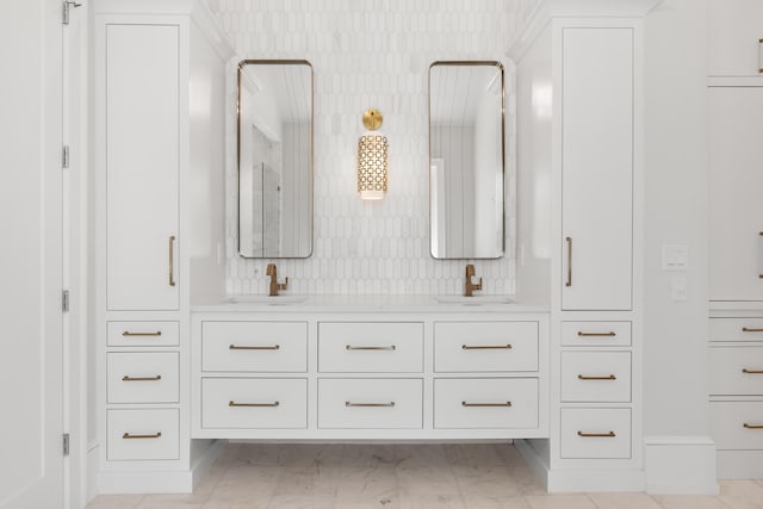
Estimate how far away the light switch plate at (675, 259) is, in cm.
300.2
